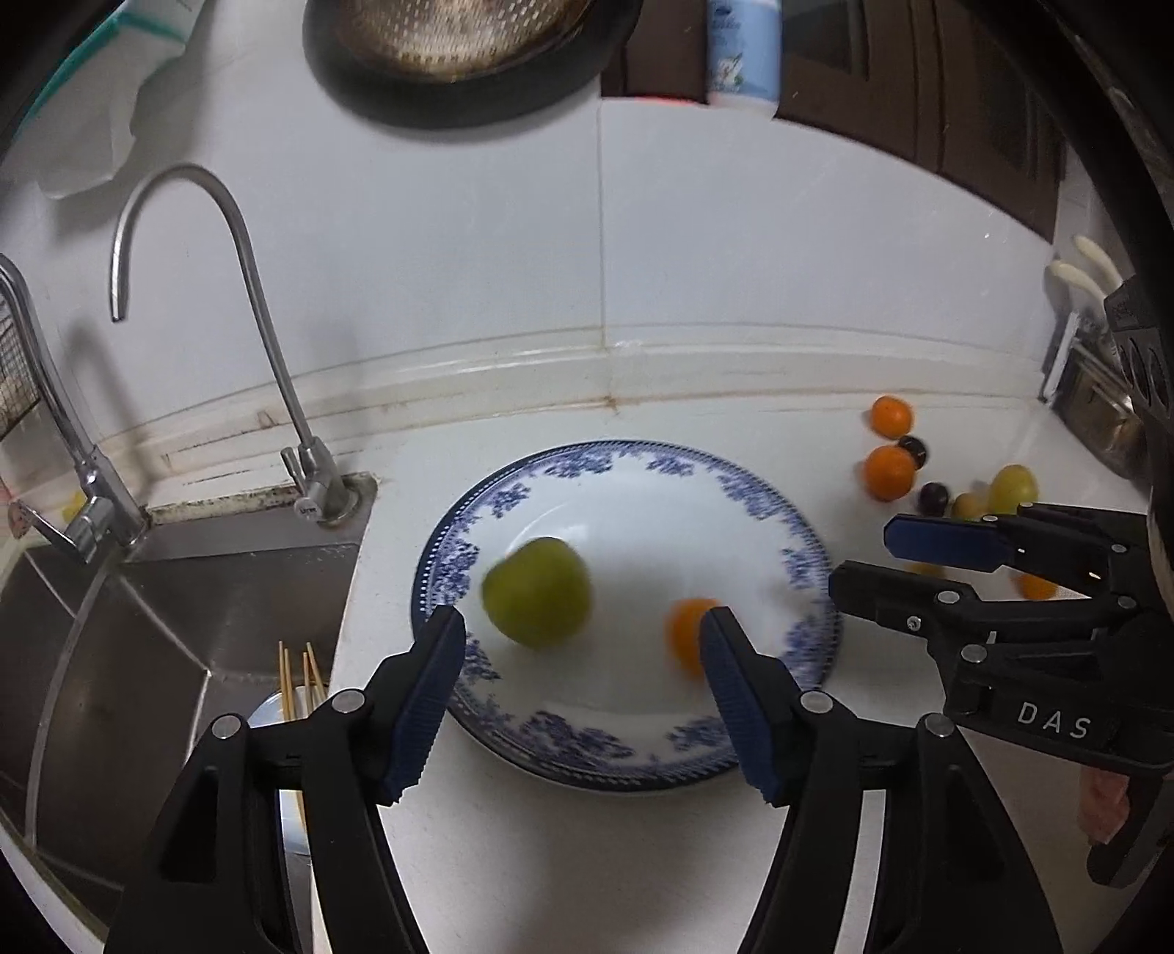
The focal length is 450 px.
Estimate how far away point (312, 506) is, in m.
0.260
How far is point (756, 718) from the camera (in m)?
0.075
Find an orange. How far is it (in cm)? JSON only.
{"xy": [682, 624], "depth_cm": 18.2}
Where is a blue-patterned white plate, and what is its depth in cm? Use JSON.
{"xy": [601, 710], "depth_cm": 17.6}
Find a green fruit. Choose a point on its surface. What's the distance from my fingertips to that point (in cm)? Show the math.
Where the fingertips would meet: pixel (581, 615), depth ≈ 13.1 cm
Green fruit: pixel (536, 594), depth ≈ 18.1 cm
Ahead = object depth - fingertip depth = 18.1 - 13.1 = 5.0 cm
Right of the fingertips ≈ -1.9 cm
Down from the fingertips ≈ 0.5 cm
Total distance = sqrt(ahead^2 + right^2 + down^2) = sqrt(5.0^2 + (-1.9)^2 + 0.5^2) = 5.4 cm
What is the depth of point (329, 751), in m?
0.060
